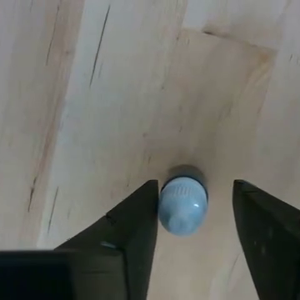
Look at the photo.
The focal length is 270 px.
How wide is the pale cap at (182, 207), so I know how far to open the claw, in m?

0.017 m

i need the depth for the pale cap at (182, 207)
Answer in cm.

8.8 cm

